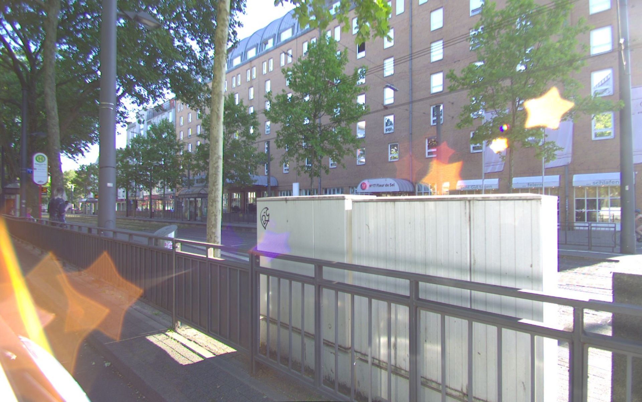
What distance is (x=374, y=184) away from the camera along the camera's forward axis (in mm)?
30339

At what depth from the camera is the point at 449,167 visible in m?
28.5

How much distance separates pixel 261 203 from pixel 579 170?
26808mm

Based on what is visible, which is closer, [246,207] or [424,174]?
[424,174]

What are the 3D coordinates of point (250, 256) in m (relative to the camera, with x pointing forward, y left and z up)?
(10.03, 1.97, -1.65)

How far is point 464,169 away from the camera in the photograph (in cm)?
2769

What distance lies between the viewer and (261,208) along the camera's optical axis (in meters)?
3.06

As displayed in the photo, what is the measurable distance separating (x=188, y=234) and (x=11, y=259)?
12.1m

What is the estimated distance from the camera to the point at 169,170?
39339 millimetres

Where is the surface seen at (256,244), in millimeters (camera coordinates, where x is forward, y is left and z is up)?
(14574, 2594, -1907)

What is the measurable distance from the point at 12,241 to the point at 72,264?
35.2 feet

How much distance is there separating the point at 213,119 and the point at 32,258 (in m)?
8.32

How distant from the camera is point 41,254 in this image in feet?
31.1

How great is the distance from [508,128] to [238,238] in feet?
45.1

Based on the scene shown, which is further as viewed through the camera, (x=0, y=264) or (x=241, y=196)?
(x=241, y=196)

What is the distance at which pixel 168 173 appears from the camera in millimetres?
36875

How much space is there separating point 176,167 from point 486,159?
32595mm

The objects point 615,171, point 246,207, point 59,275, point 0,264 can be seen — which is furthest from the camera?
point 246,207

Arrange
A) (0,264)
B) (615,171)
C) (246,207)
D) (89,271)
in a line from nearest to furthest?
(89,271), (0,264), (615,171), (246,207)

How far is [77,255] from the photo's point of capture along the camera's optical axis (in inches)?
257

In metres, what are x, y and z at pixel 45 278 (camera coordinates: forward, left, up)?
(6.43, 5.20, -1.47)

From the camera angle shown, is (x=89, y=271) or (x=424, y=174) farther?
(x=424, y=174)

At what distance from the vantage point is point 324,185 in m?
38.3
